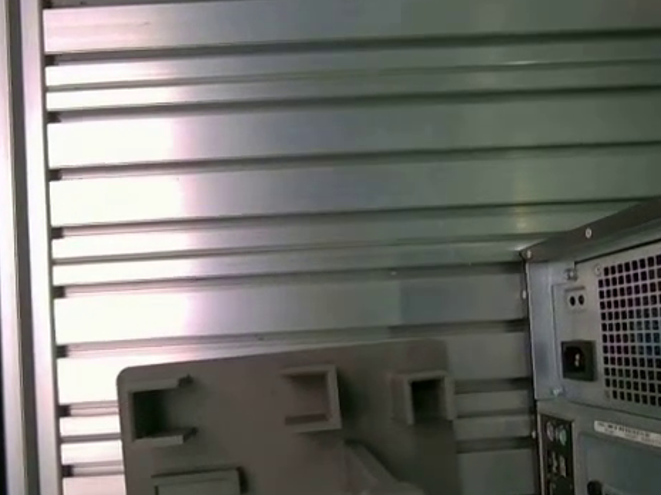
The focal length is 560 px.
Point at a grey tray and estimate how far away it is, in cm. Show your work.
Pixel: (260, 448)
Edge pixels: (126, 492), (458, 464)
Size in the image = sqrt((458 - 126)**2 + (492 - 464)**2) = 333 px
Real size ~ 21.8 cm
Distance = focal length * real size / size in the image = 560 * 21.8 / 333 = 36.7 cm
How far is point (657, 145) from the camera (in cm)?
38.8
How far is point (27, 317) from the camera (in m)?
0.38
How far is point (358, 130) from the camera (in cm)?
38.4
